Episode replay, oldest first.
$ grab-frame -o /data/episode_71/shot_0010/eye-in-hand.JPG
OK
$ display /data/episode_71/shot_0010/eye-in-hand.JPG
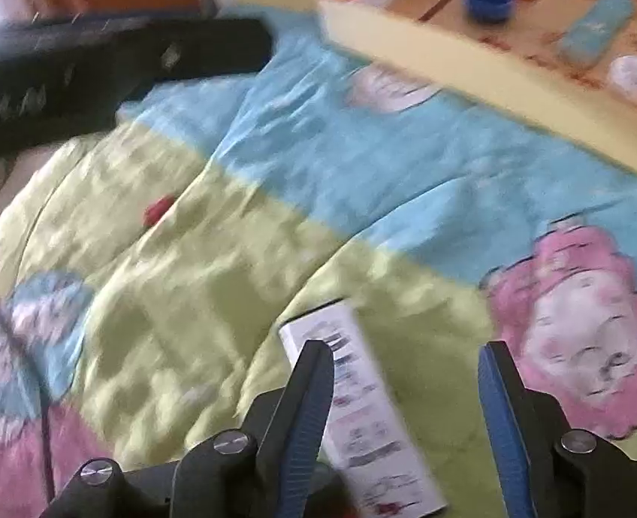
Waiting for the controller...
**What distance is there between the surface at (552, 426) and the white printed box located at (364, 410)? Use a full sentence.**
In the real scene, the surface at (552, 426) and the white printed box located at (364, 410) are separated by 0.067 m, point to point.

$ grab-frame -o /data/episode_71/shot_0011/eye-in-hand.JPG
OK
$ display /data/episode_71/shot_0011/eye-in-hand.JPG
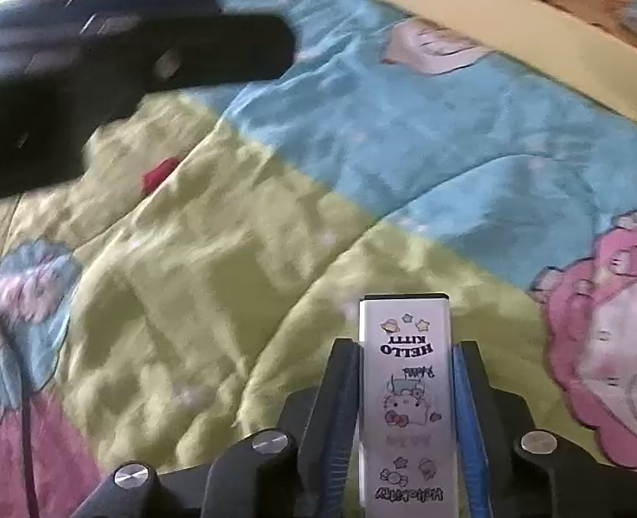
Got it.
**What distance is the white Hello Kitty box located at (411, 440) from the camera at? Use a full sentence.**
In this image, the depth of the white Hello Kitty box located at (411, 440) is roughly 0.109 m.

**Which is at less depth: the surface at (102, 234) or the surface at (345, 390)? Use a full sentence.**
Comparing the surface at (102, 234) and the surface at (345, 390), the smaller distance from the camera belongs to the surface at (345, 390).

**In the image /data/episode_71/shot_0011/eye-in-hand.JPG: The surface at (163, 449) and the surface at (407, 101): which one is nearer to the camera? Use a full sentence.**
For the surface at (163, 449) versus the surface at (407, 101), closer to the camera is the surface at (163, 449).

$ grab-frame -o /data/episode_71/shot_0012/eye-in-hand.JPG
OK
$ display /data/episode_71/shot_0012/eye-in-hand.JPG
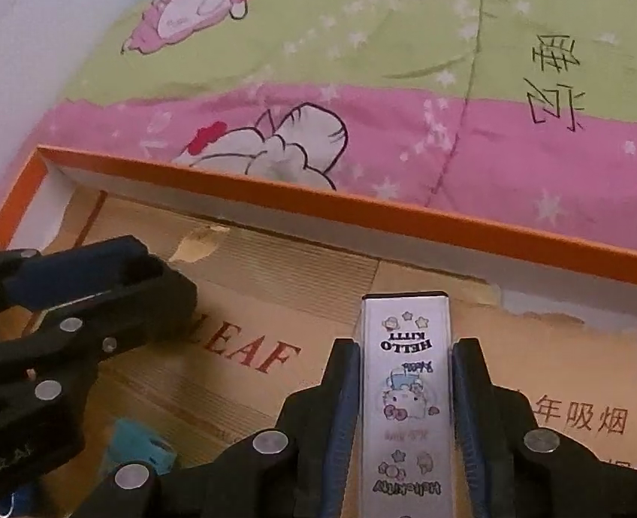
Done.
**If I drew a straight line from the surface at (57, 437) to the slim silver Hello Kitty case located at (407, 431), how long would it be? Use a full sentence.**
In the real scene, the surface at (57, 437) and the slim silver Hello Kitty case located at (407, 431) are separated by 0.085 m, point to point.

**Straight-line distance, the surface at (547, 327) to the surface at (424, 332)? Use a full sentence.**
The estimated distance from the surface at (424, 332) to the surface at (547, 327) is 0.036 m.

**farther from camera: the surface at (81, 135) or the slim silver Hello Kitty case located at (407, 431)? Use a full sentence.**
Depth comparison of the surface at (81, 135) and the slim silver Hello Kitty case located at (407, 431): the farther is the surface at (81, 135).

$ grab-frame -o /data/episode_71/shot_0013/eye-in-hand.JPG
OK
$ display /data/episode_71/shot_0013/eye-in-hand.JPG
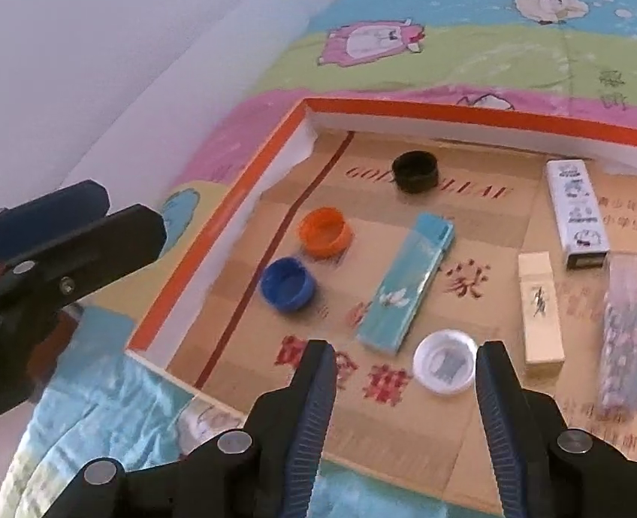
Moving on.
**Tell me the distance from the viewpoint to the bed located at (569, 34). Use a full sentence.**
Measured from the camera, the bed located at (569, 34) is 0.357 m away.

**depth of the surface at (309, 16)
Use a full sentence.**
The picture puts the surface at (309, 16) at a depth of 0.538 m.

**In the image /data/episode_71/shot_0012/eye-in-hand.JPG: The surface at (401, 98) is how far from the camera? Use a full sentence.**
The surface at (401, 98) lies at roughly 0.179 m from the camera.

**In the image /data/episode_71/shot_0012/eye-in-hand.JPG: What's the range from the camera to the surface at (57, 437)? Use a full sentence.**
The camera is separated from the surface at (57, 437) by 0.087 m.

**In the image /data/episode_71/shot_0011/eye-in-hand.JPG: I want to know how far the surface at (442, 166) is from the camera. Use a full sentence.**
The camera is separated from the surface at (442, 166) by 0.156 m.

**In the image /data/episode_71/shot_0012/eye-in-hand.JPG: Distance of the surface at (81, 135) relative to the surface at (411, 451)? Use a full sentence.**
The distance from the surface at (411, 451) to the surface at (81, 135) is 0.256 m.

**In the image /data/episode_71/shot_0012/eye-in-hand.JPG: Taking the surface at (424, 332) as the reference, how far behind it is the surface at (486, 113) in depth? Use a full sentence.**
Seen from the camera, the surface at (486, 113) lies further off than the surface at (424, 332) by about 0.041 m.

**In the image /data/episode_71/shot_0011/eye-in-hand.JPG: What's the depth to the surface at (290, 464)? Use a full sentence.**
Measured from the camera, the surface at (290, 464) is 0.080 m away.

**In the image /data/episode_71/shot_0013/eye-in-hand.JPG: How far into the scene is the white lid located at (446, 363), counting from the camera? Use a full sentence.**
The picture puts the white lid located at (446, 363) at a depth of 0.212 m.

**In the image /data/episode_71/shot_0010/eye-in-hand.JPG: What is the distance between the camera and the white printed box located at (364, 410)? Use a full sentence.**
The camera is separated from the white printed box located at (364, 410) by 0.137 m.

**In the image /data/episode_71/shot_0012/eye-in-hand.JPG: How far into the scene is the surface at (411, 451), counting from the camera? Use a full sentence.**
The range from the camera to the surface at (411, 451) is 0.108 m.

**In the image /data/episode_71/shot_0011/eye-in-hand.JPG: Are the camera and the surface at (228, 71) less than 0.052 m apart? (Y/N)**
N

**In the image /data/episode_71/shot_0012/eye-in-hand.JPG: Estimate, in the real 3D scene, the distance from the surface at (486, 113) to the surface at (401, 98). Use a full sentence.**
Taking depth into account, the surface at (486, 113) and the surface at (401, 98) are 0.036 m apart.

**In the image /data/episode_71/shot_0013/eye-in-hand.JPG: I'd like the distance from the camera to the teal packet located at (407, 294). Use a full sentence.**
Along the camera's viewing axis, the teal packet located at (407, 294) is 0.235 m out.

